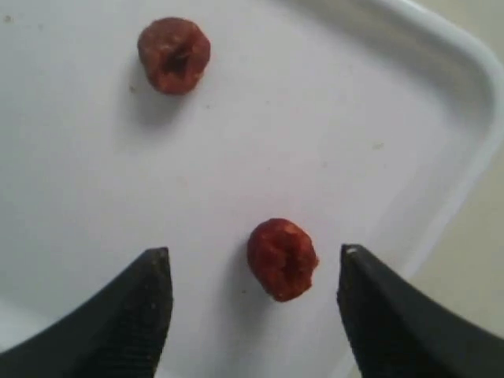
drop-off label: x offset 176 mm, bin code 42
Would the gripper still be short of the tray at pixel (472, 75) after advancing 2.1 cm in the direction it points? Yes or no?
yes
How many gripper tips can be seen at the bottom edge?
There are two gripper tips.
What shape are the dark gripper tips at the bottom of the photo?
Rounded at the ends
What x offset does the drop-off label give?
176 mm
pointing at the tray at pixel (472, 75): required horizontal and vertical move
right 8.0 cm, then up 5.4 cm
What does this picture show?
Two small dark red items that look like berries sit on a white tray, with two dark gripper tips reaching in from the bottom edge.
